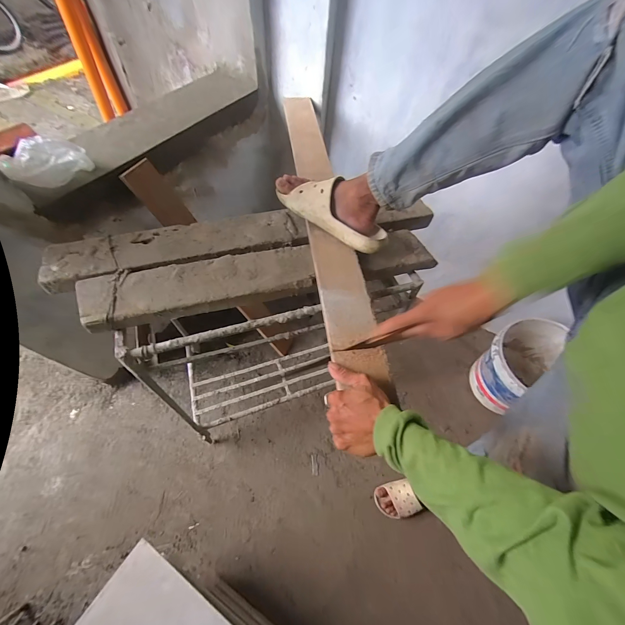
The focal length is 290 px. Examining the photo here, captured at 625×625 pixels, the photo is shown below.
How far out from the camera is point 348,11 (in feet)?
2.249

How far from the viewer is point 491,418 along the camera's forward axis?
1139 millimetres

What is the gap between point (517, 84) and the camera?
364 millimetres

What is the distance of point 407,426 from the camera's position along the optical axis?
347 mm

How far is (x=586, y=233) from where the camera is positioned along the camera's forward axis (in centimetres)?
29.5

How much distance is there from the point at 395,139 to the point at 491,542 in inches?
41.61

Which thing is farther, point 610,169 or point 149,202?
point 149,202

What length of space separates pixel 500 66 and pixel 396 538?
4.122 ft

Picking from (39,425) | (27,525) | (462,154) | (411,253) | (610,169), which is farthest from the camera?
(39,425)

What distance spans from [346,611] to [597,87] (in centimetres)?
130.1

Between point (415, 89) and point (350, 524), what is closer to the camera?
point (415, 89)

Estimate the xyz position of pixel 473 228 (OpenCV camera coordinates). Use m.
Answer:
(0.572, -0.299, 1.011)

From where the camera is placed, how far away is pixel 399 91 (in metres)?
0.850

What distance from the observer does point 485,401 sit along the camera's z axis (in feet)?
3.801

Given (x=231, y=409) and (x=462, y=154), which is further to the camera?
(x=231, y=409)

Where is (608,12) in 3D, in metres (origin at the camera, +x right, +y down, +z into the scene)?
(0.310, -0.314, 0.298)

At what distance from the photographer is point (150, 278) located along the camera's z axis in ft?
1.794

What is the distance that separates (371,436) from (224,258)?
42.9cm

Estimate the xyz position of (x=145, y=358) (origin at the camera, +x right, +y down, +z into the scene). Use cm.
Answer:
(-29.8, 8.2, 50.7)

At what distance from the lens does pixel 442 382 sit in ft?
3.968

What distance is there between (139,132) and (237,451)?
1054 mm

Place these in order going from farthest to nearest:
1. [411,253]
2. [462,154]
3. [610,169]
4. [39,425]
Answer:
[39,425] → [411,253] → [462,154] → [610,169]

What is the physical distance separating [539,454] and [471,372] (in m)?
0.816
